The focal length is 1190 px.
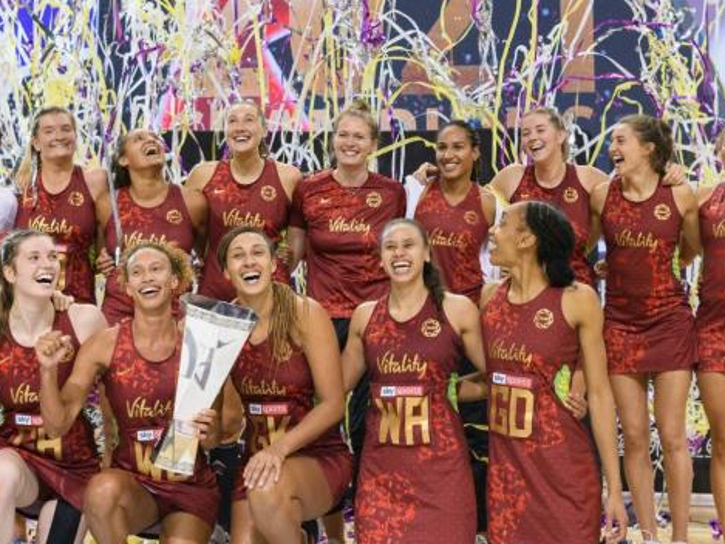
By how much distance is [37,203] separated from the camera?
3940 millimetres

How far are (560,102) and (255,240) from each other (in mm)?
4190

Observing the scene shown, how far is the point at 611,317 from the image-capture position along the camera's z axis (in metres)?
3.96

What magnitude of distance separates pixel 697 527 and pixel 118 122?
10.6 feet

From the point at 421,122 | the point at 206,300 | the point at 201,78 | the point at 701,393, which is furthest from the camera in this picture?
the point at 421,122

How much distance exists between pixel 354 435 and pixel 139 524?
2.35 feet

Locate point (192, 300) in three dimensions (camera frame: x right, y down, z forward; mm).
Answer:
(-441, 70, 3135)

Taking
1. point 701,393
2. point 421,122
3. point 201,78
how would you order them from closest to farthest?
1. point 701,393
2. point 201,78
3. point 421,122

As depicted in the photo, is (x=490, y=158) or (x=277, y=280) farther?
(x=490, y=158)

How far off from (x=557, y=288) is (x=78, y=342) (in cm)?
132

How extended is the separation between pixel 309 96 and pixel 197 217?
7.66 ft

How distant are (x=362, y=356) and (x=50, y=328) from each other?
2.86 feet

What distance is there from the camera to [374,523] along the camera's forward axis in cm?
327

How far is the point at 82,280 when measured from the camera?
4019 millimetres

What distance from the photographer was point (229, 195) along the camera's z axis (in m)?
3.95

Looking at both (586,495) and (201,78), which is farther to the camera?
(201,78)

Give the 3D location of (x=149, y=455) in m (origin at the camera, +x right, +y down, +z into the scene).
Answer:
(-0.57, 0.48, 3.25)

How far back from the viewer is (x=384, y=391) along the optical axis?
3.29m

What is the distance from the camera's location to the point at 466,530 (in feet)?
10.7

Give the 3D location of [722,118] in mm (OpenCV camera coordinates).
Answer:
(1875, -802, 6100)

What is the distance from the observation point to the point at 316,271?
3.99 metres

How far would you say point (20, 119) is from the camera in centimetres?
586

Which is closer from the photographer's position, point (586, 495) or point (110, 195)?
point (586, 495)
